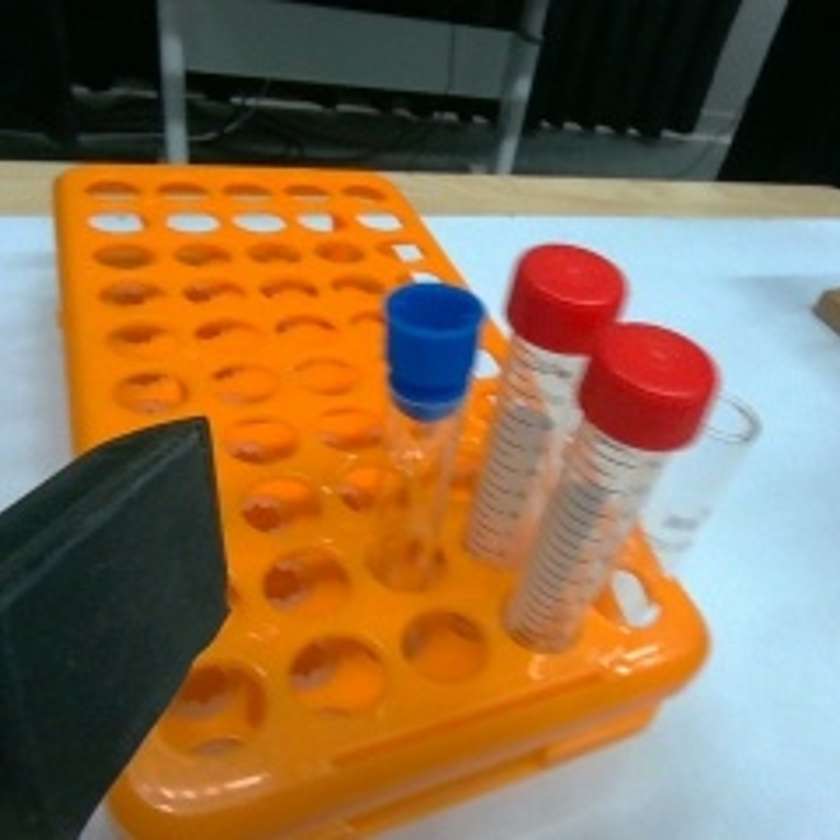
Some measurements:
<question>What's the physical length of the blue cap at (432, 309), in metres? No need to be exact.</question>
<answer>Roughly 0.02 metres.</answer>
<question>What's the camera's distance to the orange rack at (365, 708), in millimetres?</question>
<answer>142 millimetres.</answer>
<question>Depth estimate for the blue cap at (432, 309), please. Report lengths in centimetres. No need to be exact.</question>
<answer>About 13 centimetres from the camera.</answer>
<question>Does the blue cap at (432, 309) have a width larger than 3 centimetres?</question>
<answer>no</answer>
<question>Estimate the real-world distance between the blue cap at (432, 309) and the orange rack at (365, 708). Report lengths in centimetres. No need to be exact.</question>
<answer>approx 8 centimetres</answer>
